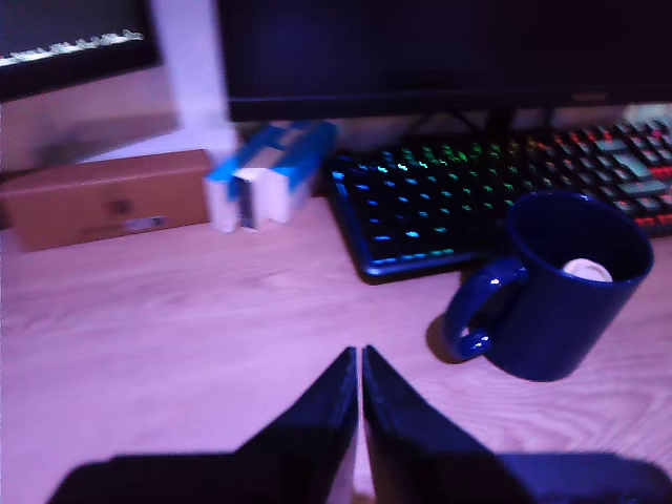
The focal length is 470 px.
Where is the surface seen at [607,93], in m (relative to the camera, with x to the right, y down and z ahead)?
(0.201, -0.122, 0.357)

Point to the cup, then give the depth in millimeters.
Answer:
(555,299), 260 millimeters

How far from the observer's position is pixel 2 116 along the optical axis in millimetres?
358

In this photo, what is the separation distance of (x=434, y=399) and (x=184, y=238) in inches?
9.02

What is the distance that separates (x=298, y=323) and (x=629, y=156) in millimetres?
348

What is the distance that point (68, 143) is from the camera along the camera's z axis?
1.266 ft

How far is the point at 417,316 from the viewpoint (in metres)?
0.344

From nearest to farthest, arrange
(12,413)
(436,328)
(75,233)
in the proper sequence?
1. (12,413)
2. (436,328)
3. (75,233)

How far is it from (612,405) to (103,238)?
384 mm

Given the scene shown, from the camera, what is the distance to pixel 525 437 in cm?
28.5

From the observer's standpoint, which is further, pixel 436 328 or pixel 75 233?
pixel 75 233

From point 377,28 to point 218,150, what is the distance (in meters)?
0.184

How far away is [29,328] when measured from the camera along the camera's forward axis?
314mm

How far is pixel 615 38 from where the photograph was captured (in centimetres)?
32.8

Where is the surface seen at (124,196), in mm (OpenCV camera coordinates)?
(-161, -45, 356)

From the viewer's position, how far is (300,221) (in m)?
0.408

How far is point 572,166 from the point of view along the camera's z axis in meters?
0.425

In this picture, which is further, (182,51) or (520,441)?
(182,51)

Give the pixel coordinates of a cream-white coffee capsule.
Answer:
(587, 271)
